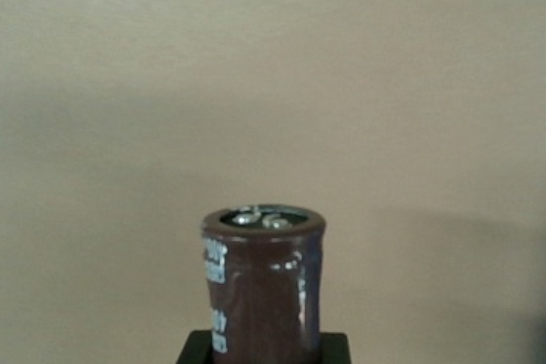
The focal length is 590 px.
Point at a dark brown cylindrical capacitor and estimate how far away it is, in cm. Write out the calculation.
Pixel: (263, 343)
Opposite edges: (211, 345), (320, 345)
Size in the image = 320 - 211 = 109 px
Actual size ≈ 2.5 cm
Distance from the camera = focal length * actual size / size in the image = 590 * 2.5 / 109 = 13.5 cm
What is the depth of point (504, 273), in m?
0.234
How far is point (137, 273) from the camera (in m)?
0.272
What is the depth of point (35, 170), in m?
0.276
